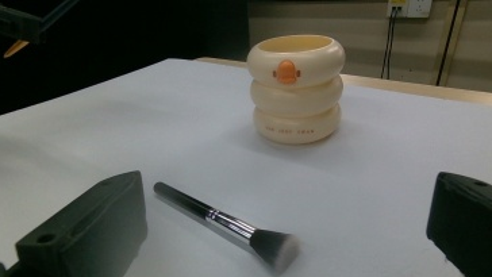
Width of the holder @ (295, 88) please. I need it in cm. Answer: 9.6 cm.
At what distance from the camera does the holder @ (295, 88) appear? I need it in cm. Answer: 28.6 cm.
